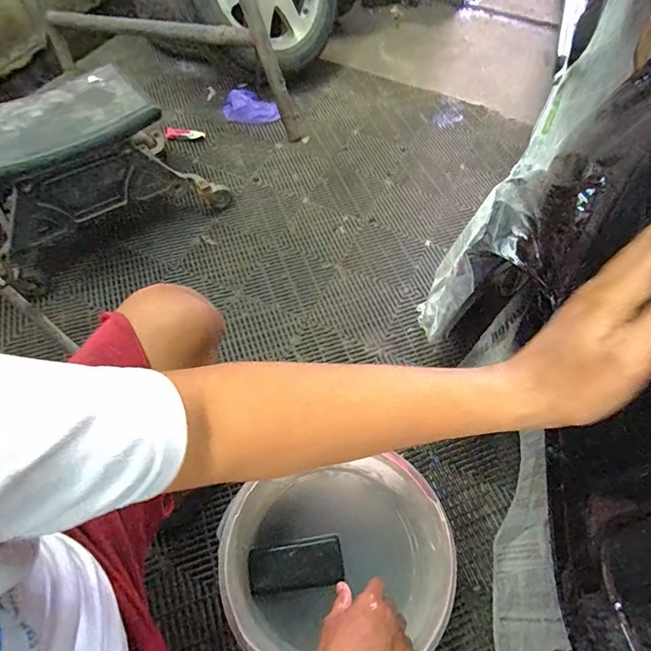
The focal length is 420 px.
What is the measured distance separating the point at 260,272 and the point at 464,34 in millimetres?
1491

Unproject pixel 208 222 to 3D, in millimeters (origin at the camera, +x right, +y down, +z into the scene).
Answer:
(-340, -298, 1239)

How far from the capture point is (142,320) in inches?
18.51

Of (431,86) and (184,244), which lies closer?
(184,244)

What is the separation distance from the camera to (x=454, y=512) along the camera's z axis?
84.0 centimetres

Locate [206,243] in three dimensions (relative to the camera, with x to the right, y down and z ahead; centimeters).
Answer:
(-33.6, -23.2, 119.9)

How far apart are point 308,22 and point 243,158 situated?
0.565 m

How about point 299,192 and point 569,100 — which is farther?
point 299,192

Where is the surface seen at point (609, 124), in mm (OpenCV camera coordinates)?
(283, -201, 419)

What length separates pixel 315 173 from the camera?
1386 mm

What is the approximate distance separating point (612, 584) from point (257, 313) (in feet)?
2.950

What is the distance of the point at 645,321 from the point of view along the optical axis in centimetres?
23.6

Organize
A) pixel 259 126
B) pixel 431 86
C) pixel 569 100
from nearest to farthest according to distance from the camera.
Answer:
1. pixel 569 100
2. pixel 259 126
3. pixel 431 86

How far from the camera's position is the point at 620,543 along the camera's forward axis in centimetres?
30.0

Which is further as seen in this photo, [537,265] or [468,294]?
[468,294]

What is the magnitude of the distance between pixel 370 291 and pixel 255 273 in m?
0.317

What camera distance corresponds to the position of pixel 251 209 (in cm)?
127.9

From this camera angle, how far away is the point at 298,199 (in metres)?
1.327

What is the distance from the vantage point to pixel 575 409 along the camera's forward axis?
25.6 centimetres

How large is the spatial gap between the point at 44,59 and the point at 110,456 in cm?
198.6

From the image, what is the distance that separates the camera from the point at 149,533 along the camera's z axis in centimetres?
53.5

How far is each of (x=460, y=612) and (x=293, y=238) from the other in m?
0.971

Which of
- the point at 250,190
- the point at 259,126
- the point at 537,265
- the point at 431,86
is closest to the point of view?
the point at 537,265
